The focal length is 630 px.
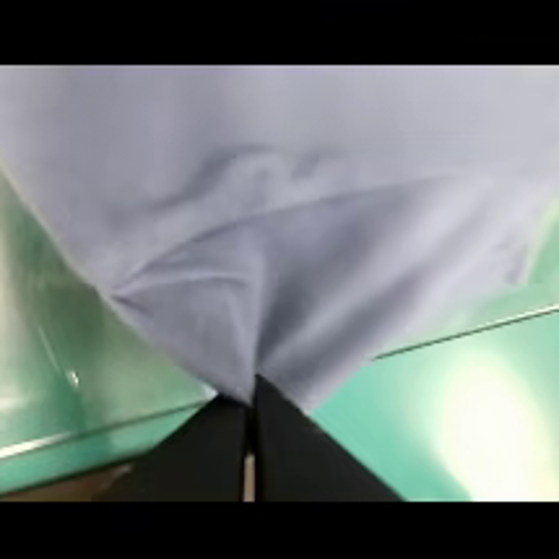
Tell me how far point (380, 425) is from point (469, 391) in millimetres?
58

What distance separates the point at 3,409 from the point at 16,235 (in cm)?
8.3

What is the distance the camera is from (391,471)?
1.194ft

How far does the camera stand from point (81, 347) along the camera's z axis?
281 millimetres

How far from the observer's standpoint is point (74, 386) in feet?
0.941

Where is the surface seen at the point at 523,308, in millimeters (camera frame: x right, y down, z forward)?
(138, 16, 356)

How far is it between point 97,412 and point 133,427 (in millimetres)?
21

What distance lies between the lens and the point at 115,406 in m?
0.298

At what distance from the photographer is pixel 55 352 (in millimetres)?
278

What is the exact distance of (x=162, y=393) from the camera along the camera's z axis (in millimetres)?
304

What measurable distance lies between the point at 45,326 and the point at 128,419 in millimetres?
65

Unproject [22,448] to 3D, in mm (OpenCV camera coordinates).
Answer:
(-121, 80, 289)

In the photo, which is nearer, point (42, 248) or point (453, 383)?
point (42, 248)

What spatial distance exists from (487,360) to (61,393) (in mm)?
234

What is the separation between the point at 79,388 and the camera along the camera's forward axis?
288 mm

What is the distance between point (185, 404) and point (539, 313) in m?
0.205

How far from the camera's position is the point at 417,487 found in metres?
0.374

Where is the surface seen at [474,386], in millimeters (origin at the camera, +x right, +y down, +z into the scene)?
(113, 62, 364)

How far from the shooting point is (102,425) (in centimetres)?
30.0
